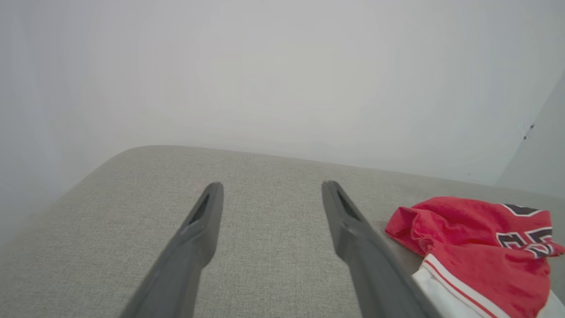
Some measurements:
Could you estimate how far point <212, 167> is from the camera? Measure in centimetres.
=> 44.4 cm
Between point <68, 43> and point <505, 301>, what's the distance? Measure in centimetres.
=> 83.8 cm
does the camera sit more than 30 cm from point <505, 301>
=> no
Okay, point <422, 85> versus point <414, 191>: which one's closer to the camera?
=> point <414, 191>
Which is closer to where the photo was taken from, point <375, 261> or point <502, 254>?
=> point <375, 261>
distance from point <414, 191> to point <375, 261>? Measure in centimetres.
=> 43.4 cm
